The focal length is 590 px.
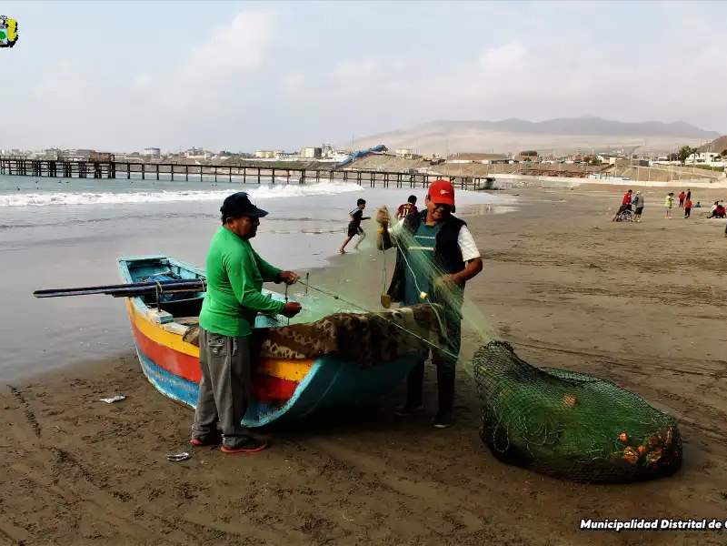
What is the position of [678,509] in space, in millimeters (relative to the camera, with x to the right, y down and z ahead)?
(2123, 1590, 3914)

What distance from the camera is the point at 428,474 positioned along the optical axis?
448cm

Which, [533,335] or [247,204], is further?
[533,335]

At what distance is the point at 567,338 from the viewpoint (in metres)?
8.07

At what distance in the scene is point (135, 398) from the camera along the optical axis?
617 cm

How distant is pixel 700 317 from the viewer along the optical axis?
9.10 m

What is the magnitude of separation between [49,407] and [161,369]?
109 cm

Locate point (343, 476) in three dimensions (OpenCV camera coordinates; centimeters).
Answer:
(-15, 154, 448)

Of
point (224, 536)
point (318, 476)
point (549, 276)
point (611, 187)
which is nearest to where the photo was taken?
point (224, 536)

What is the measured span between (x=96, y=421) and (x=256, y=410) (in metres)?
1.60

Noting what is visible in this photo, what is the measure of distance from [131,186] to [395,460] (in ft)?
237

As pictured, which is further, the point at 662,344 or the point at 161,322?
the point at 662,344

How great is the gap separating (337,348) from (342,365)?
0.20 meters

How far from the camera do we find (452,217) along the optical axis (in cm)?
532

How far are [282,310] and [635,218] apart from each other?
27317 millimetres

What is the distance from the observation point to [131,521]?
391 cm

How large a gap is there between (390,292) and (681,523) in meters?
3.04

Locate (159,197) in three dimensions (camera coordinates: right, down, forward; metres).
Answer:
(-15.59, -5.80, 45.46)

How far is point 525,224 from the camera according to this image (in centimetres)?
2697

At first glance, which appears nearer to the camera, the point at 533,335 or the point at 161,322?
the point at 161,322

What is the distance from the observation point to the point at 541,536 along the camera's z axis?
144 inches

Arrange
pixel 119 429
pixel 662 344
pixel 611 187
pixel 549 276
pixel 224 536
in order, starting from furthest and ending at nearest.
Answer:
pixel 611 187
pixel 549 276
pixel 662 344
pixel 119 429
pixel 224 536

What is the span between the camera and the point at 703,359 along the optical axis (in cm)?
710
